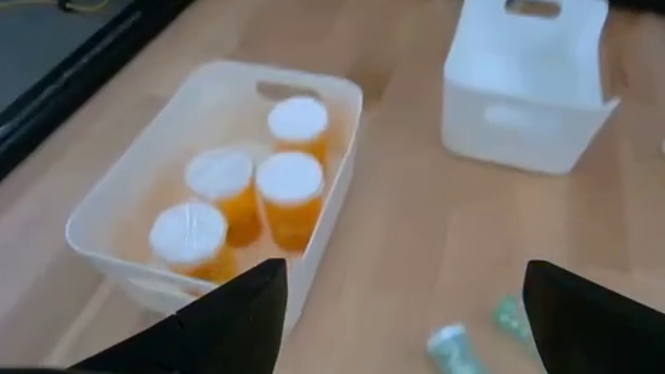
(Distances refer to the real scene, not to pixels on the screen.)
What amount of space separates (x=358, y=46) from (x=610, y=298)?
1.669ft

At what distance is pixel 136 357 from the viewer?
0.064 metres

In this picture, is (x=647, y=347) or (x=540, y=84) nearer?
(x=647, y=347)

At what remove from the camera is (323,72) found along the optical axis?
0.516 meters

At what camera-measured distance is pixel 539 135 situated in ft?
1.213

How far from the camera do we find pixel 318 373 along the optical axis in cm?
28.8

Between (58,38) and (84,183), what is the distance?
7.008 feet

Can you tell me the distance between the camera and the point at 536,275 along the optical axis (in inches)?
3.82

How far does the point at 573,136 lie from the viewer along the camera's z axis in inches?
14.19

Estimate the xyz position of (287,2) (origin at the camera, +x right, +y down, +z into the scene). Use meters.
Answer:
(-0.059, -0.246, 0.628)

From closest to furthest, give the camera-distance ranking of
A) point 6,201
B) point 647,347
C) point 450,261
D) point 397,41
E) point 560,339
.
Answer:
1. point 647,347
2. point 560,339
3. point 450,261
4. point 6,201
5. point 397,41

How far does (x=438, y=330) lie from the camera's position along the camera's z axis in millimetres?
305

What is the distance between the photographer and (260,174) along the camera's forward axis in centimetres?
31.2

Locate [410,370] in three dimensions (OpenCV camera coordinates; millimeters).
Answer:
(50, 118, 287)

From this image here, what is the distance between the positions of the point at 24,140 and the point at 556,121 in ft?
1.521

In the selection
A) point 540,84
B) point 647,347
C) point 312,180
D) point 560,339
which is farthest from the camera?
point 540,84

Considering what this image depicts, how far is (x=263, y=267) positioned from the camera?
102 millimetres

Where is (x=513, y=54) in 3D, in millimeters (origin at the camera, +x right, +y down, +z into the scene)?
(208, -152, 518)

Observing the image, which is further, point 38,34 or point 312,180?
point 38,34

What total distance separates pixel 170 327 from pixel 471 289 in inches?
11.31

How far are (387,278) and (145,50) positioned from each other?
408 mm

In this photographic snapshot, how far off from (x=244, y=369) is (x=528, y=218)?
13.30 inches

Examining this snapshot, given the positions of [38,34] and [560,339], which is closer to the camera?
[560,339]
